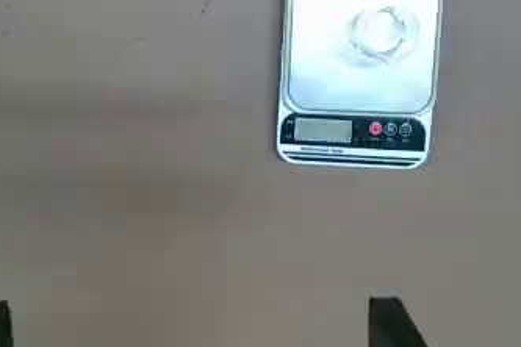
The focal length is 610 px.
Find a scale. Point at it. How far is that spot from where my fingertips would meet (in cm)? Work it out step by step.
Where the fingertips would meet: at (195, 302), depth ~ 15.6 cm
Scale: at (363, 10), depth ~ 55.9 cm
Ahead = object depth - fingertip depth = 55.9 - 15.6 = 40.3 cm
Right of the fingertips ~ 13.3 cm
Down from the fingertips ~ -12.9 cm
Distance = sqrt(ahead**2 + right**2 + down**2) = sqrt(40.3**2 + 13.3**2 + (-12.9)**2) = 44.4 cm
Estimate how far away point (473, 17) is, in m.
0.59
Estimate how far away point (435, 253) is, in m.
0.62
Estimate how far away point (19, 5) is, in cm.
59.4
